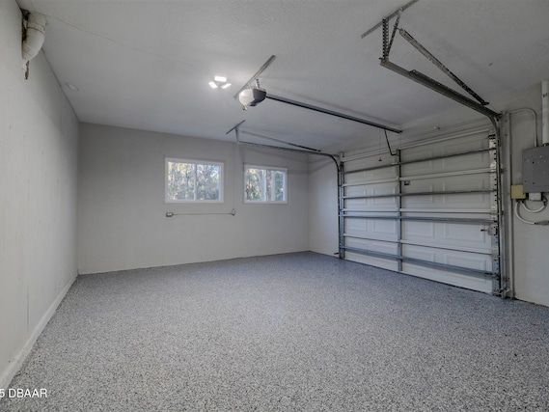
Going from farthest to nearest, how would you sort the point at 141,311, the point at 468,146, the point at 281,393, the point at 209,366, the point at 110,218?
the point at 110,218
the point at 468,146
the point at 141,311
the point at 209,366
the point at 281,393

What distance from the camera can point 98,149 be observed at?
4.47 metres

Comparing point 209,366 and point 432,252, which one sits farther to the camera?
point 432,252

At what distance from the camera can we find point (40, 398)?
4.96 ft

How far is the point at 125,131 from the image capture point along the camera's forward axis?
469 centimetres

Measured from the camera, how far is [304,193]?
21.7 ft

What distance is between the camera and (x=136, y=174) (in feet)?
15.6

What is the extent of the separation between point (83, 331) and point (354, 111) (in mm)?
4118

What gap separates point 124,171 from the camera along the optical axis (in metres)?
4.67

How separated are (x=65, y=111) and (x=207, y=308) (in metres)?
3.08

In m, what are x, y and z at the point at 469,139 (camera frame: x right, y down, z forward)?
(2.73, -0.93, 3.58)

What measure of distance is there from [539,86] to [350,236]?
11.6 feet

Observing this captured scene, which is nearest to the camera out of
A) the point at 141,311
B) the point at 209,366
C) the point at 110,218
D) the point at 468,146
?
the point at 209,366

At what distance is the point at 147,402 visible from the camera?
4.83 feet

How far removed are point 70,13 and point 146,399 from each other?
8.81 feet

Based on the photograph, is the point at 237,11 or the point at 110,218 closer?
the point at 237,11

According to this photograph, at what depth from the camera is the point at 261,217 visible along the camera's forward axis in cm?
601

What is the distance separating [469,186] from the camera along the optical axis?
358 cm

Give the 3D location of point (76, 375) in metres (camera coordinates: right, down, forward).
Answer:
(-1.30, 1.11, 1.72)

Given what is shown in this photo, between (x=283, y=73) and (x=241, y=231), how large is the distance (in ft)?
12.1

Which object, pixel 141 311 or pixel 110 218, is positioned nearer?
pixel 141 311

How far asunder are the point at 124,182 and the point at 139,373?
12.3ft

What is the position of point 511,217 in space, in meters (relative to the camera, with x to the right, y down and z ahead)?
(2.94, 0.14, 3.16)
